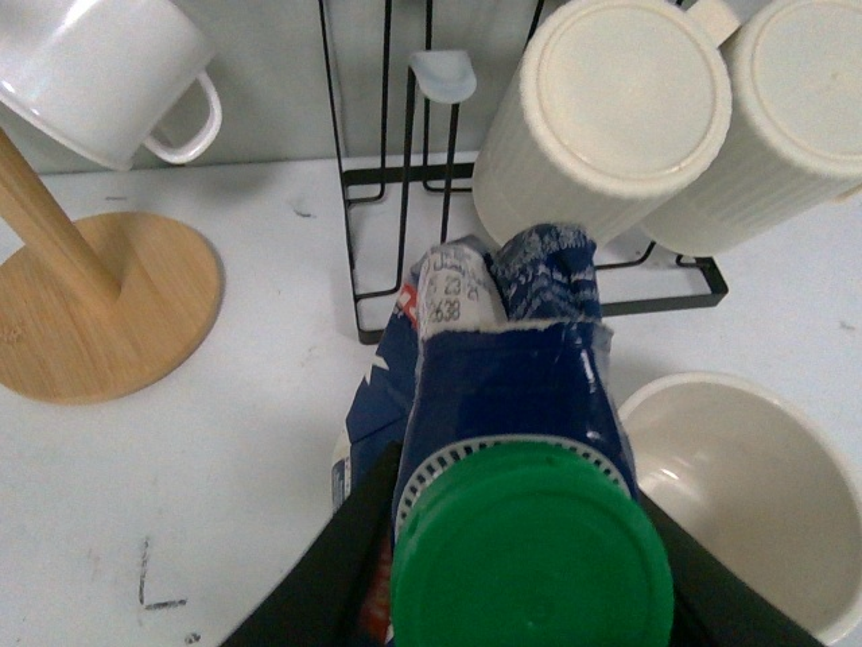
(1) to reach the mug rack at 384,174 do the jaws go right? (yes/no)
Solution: No.
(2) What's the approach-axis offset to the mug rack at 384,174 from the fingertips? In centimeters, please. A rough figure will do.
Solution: 28 cm.
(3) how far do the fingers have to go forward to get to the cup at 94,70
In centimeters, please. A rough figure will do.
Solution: The cup at 94,70 is 13 cm ahead.
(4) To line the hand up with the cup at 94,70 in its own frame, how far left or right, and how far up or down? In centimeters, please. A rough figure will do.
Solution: It's 13 cm to the left and 6 cm up in the gripper's frame.
